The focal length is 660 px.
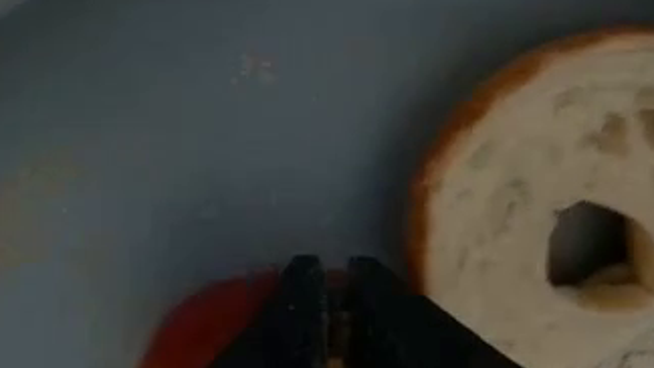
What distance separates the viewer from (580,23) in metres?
0.137

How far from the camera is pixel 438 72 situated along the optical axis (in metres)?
0.139

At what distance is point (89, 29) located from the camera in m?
0.111

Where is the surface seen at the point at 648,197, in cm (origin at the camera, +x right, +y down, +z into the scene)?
(7.1, 0.3, 14.8)

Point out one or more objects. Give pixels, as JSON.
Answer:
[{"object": "apple", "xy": [208, 357]}]

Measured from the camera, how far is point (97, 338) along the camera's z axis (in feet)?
0.469

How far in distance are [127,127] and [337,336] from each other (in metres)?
0.058

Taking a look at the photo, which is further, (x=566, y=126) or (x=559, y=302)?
(x=559, y=302)

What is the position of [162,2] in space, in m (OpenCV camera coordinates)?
(-0.029, -0.032, 0.113)

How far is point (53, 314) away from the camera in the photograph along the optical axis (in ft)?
0.447

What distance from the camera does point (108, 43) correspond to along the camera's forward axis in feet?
0.374

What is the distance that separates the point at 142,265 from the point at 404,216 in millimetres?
61

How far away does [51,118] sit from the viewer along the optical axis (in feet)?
0.385

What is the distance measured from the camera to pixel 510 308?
155 millimetres

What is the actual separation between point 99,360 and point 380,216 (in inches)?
2.84

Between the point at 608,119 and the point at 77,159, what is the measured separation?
0.106 m

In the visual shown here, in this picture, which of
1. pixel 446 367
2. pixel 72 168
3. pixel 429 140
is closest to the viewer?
pixel 446 367
